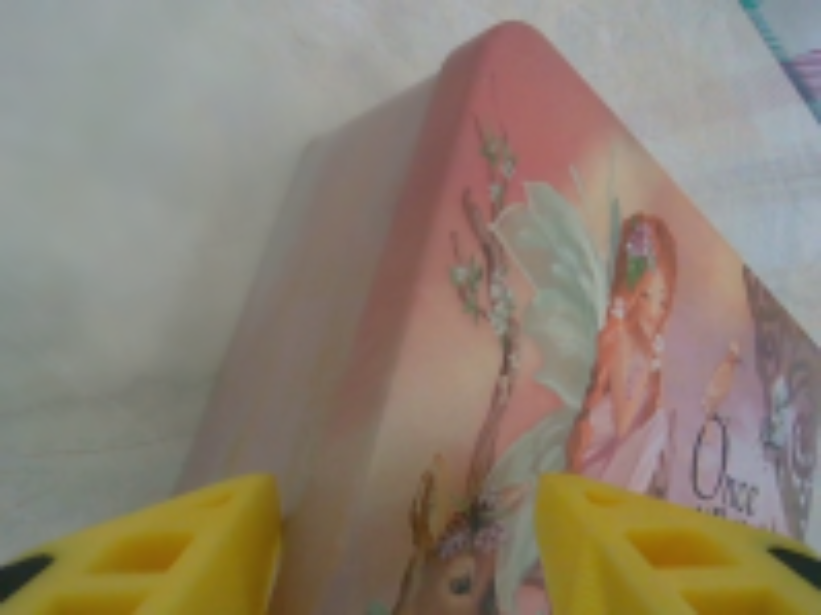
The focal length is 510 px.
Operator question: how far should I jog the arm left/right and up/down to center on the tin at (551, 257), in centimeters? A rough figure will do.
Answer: right 3, then up 4
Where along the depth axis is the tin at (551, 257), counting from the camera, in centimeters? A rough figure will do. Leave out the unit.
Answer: 11
